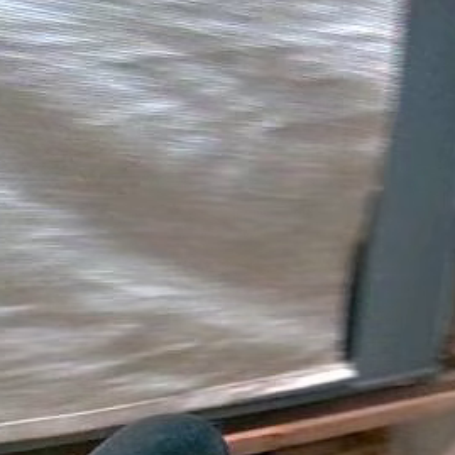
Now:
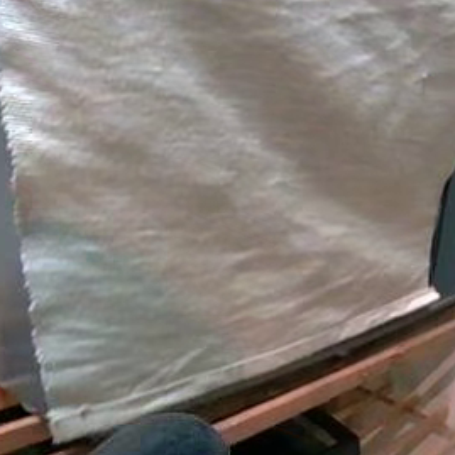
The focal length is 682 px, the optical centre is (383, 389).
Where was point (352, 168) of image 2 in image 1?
[170, 225]
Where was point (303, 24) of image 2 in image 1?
[51, 68]
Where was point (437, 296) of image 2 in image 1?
[356, 374]
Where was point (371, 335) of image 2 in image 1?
[243, 409]
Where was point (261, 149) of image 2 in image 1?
[17, 201]
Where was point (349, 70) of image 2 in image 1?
[138, 118]
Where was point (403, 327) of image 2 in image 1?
[315, 403]
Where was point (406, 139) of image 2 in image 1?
[258, 196]
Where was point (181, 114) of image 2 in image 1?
out of view
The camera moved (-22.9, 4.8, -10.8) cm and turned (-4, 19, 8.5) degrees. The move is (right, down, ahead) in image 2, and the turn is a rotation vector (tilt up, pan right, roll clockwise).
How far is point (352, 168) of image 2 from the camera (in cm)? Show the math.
Same point in image 1: (170, 225)
Lens distortion: small
With the camera's turn undone = (170, 225) rotated by (4, -19, -8.5) degrees = (-159, 196)
Parallax in x = -159 - 352 = -511 px
Pixels from centre = -159 - 383 = -542 px
Depth = (focal length · move right - pixels from centre · move ahead) / parallax = (682 · (-22.9) - (-542) · (-10.8)) / (-511) = (-15617.8 - 5853.6) / (-511) = -21471.4 / (-511) = 42.0 cm
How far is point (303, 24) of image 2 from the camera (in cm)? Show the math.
Same point in image 1: (51, 68)
Lens distortion: small
With the camera's turn undone = (51, 68) rotated by (4, -19, -8.5) degrees = (-393, -7)
Parallax in x = -393 - 303 = -696 px
Pixels from centre = -393 - 383 = -776 px
Depth = (focal length · move right - pixels from centre · move ahead) / parallax = (682 · (-22.9) - (-776) · (-10.8)) / (-696) = (-15617.8 - 8380.8) / (-696) = -23998.6 / (-696) = 34.5 cm
